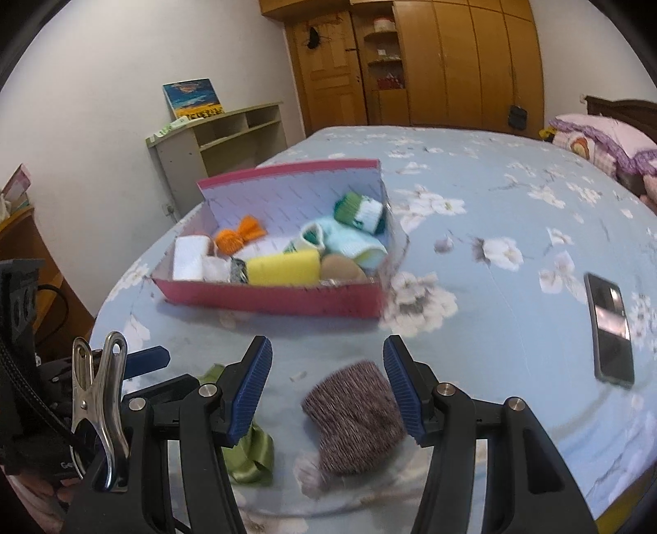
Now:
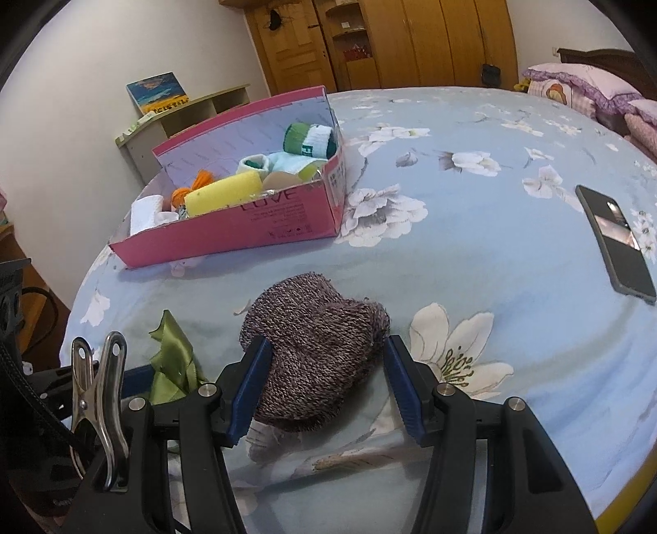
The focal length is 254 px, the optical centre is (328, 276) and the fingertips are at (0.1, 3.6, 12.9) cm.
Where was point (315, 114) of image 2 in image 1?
[366, 184]
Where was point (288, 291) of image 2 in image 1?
[351, 376]
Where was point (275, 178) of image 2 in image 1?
[334, 263]
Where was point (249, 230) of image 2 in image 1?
[305, 304]
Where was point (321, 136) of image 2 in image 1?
[372, 213]
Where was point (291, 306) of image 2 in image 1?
[354, 389]
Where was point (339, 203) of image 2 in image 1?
[385, 289]
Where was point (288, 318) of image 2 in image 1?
[352, 398]
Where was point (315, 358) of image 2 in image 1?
[372, 431]
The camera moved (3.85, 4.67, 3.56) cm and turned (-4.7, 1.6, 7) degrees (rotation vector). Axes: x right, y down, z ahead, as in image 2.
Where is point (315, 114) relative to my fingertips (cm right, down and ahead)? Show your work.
Same point in image 1: (366, 184)
Lens distortion: too large to triangulate
Depth ~ 25.4 cm
Right of the camera ~ -1.5 cm
Down from the camera ~ -19.0 cm
From the fingertips = (right, down, depth) - fingertips = (-1.5, -19.0, 25.4) - (0.1, 3.6, 12.9) = (-1.6, -22.6, 12.5) cm
Is that point where the fingertips would close? no
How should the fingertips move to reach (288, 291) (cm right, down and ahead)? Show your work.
Same point in image 1: (351, 376)
Lens distortion: small
Without the rotation = (351, 376) rotated by (4.7, -1.6, -7) degrees = (354, 349)
Shift in x = 354 - 288 = 66 px
Pixels from centre = 354 - 328 = 26 px
Depth = (focal length * move right - pixels from centre * move ahead) / shift = (254 * 3.85 - 26 * 3.56) / 66 = (977.9 - 92.56) / 66 = 885.34 / 66 = 13.4 cm
Right of the camera = (x - centre x) * depth / focal length = (288 - 328) * 13.4 / 254 = -2.1 cm
Down from the camera = (y - centre y) * depth / focal length = (291 - 276) * 13.4 / 254 = 0.8 cm
From the fingertips = (right, down, depth) - fingertips = (-2.1, 0.8, 13.4) - (0.1, 3.6, 12.9) = (-2.2, -2.8, 0.5) cm
Is that point where the fingertips would close? no
